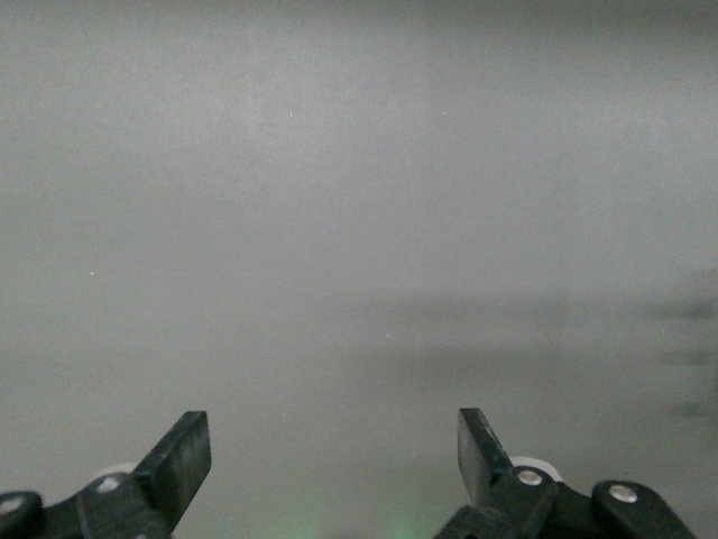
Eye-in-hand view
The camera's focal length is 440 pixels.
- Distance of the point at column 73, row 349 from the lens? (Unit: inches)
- Depth: 23.4 inches.
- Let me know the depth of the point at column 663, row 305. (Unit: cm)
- Roughly 58.0 centimetres.
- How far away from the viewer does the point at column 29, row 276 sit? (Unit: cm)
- I'd say 57.3 centimetres.
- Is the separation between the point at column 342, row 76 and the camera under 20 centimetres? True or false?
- false
